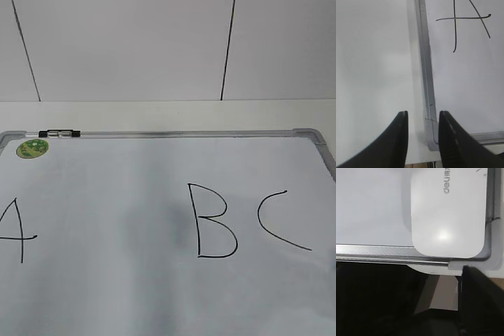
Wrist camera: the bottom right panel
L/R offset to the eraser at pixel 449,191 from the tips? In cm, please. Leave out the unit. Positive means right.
4.1

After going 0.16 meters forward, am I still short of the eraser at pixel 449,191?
no

